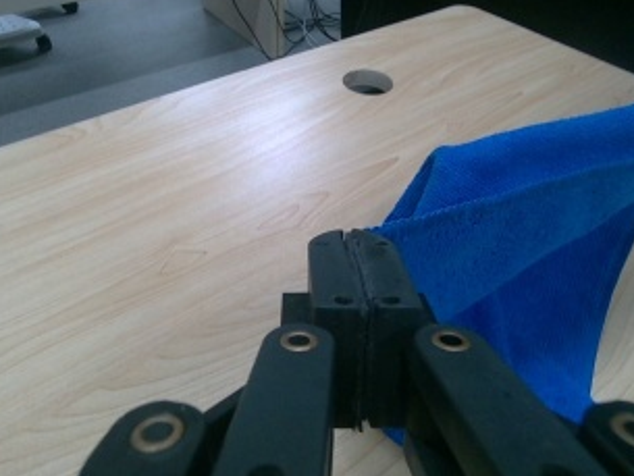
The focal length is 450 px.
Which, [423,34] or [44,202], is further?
[423,34]

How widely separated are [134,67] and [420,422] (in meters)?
1.768

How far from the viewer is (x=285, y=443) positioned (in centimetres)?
5.1

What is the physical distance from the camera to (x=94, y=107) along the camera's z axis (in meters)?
1.406

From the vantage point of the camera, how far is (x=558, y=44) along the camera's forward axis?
20.72 inches

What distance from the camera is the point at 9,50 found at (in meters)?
1.604

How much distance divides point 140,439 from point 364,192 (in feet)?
0.953

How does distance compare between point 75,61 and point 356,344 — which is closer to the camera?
point 356,344

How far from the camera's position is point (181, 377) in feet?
0.748

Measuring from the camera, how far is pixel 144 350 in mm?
237

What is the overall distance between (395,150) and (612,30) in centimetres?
106.2

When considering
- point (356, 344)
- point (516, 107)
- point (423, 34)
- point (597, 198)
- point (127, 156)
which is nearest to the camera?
point (356, 344)

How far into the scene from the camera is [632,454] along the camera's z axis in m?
0.052

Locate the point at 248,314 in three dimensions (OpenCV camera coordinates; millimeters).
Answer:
(-39, 44, 255)

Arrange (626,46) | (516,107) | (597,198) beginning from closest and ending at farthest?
(597,198) → (516,107) → (626,46)

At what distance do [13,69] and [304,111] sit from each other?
1600 millimetres

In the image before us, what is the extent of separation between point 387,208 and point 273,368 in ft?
0.876

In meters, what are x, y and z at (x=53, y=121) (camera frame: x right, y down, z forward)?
(-0.804, -0.354, 1.343)

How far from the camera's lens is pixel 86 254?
277 mm

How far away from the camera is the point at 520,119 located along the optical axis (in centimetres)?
41.2

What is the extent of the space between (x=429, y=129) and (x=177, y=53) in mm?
1540

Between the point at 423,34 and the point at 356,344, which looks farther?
the point at 423,34

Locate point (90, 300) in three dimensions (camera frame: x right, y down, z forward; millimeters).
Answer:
(-131, 36, 255)
